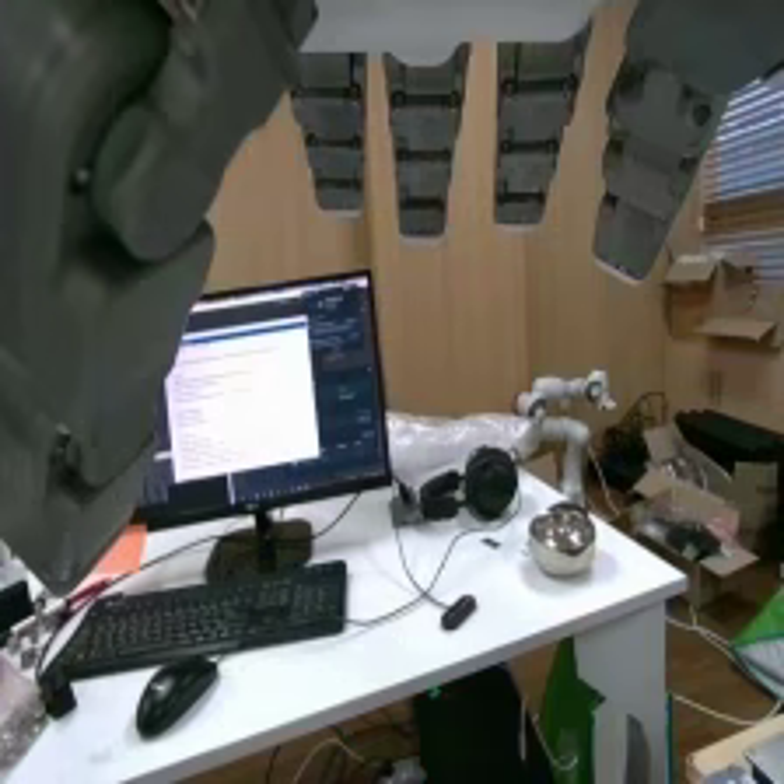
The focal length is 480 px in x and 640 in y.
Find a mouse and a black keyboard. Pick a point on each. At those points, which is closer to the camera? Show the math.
Mouse: pixel (176, 687), depth ≈ 62.2 cm
Black keyboard: pixel (120, 631), depth ≈ 77.0 cm
Compare the depths: 62.2 < 77.0
Answer: mouse
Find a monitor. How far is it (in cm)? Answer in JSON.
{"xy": [274, 397], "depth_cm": 93.1}
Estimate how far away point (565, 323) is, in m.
3.042
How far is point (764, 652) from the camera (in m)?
1.514
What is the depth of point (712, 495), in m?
2.205
